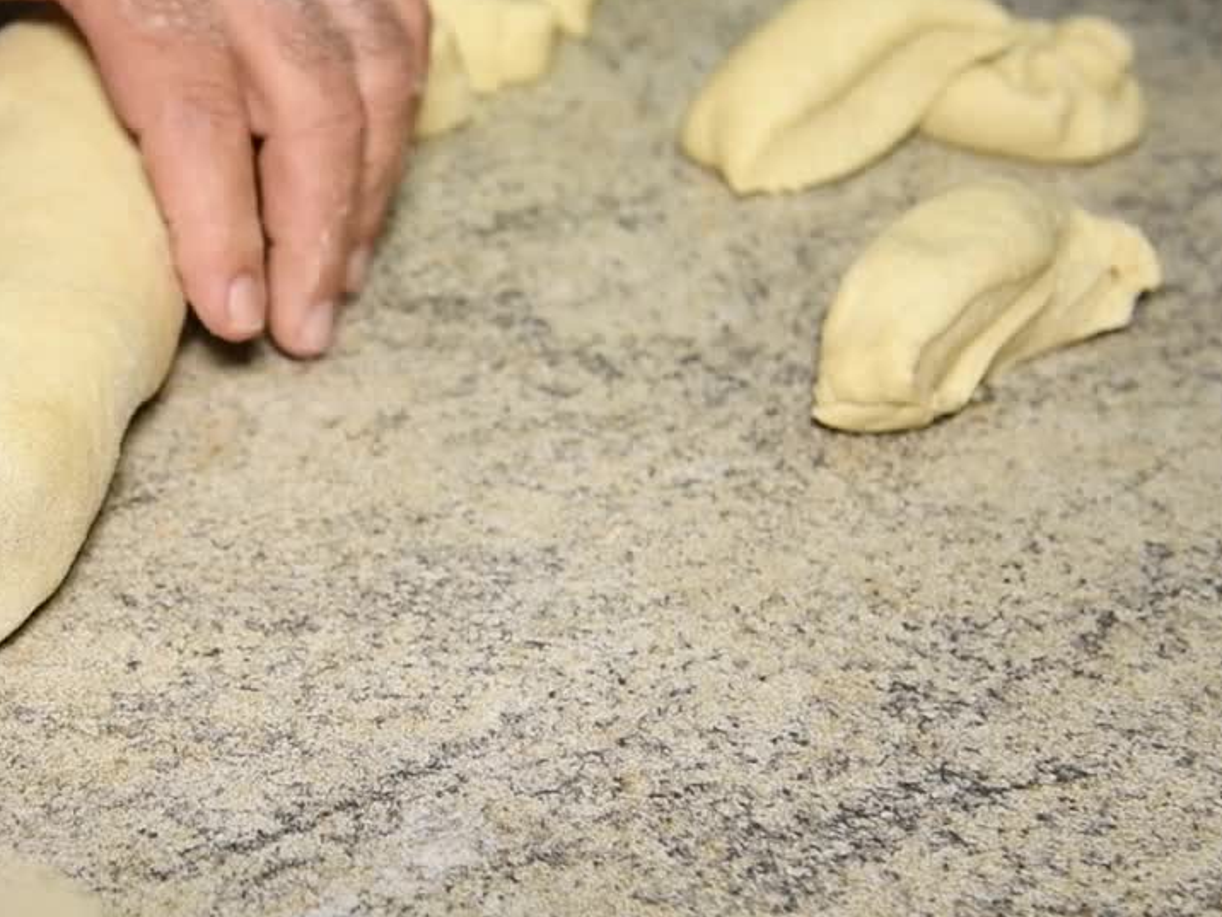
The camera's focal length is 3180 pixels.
Which is at a greater distance from the camera, the spot at pixel (407,383) or the spot at pixel (149,861)?
The spot at pixel (407,383) is deeper.
What's the z-distance of the small dough ball @ (971,299) from the camera? I need it in inches.
Close to 33.3 inches.
Where along the depth axis is the spot at pixel (1214,777), counting from the camera? I need it in inches.
30.0 inches.
Range to the spot at pixel (465,55)? I need it in inches.
Close to 39.1 inches.
How far would I have to move to get from the spot at pixel (149,861) to the small dough ball @ (971,299) in a straight line? I need it in inches.
Somewhere around 10.7 inches.
Between the spot at pixel (407,383) and the spot at pixel (1214,777), what's the distance? I need it in inches.
My estimate is 9.6 inches.
